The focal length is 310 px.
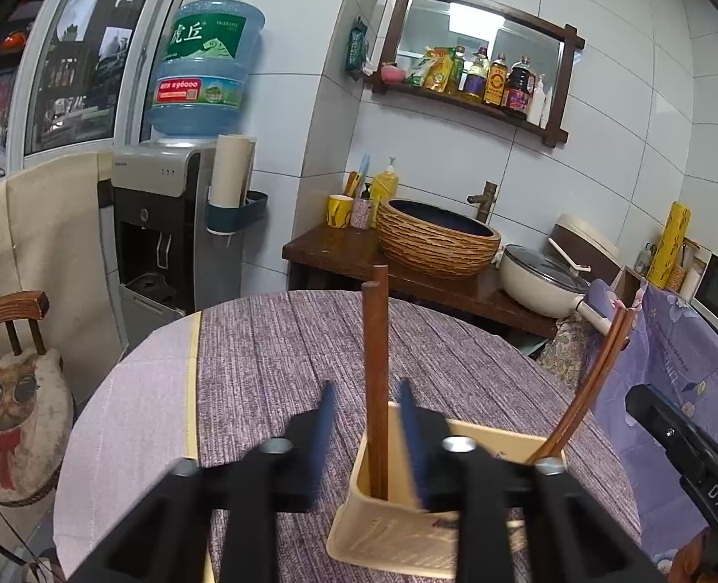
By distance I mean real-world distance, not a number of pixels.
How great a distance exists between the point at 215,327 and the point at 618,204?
1428 mm

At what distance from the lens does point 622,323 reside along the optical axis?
0.494 ft

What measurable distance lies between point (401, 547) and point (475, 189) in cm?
112.8

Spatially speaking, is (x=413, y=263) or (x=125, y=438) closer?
(x=125, y=438)

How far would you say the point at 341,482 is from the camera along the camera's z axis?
0.869 feet

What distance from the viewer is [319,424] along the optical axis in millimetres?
85

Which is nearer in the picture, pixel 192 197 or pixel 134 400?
pixel 134 400

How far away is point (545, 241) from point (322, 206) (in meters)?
0.865

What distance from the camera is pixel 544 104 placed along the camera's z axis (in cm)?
78.7

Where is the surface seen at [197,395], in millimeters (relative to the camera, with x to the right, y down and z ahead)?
(-193, 121, 314)

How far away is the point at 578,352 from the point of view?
0.692m

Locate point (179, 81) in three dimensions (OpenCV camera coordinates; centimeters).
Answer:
(-41.8, -49.5, 49.6)

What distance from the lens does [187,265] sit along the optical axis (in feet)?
2.210

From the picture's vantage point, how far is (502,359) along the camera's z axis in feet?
1.720

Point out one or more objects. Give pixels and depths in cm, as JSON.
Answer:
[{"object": "caddy", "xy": [391, 532], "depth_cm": 13.6}]

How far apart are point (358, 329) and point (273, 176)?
1.768ft

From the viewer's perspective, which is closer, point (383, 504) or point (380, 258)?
point (383, 504)

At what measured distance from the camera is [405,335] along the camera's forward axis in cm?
53.0
